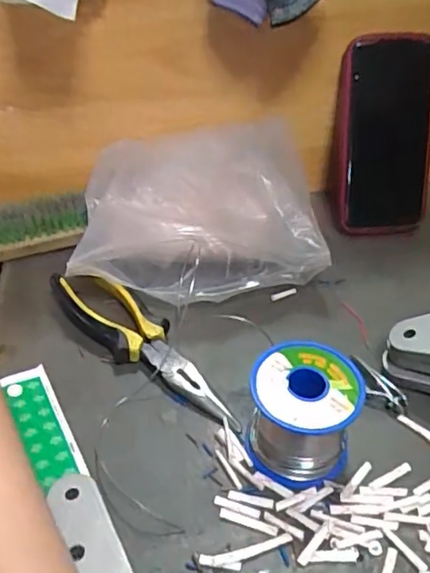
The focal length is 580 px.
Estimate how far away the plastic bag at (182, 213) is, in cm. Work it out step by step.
Edges: (66, 274), (322, 233)
Real size: about 22.3 cm
Size in pixels = sqrt((322 - 66)^2 + (274 - 233)^2) = 259 px
Depth = focal length * real size / size in pixels = 580 * 22.3 / 259 = 49.9 cm
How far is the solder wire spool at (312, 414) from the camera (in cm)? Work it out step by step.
Edges: (305, 340), (304, 487)
Real size: about 9.1 cm
Size in pixels = sqrt((305 - 304)^2 + (487 - 340)^2) = 147 px
Depth = focal length * real size / size in pixels = 580 * 9.1 / 147 = 35.9 cm
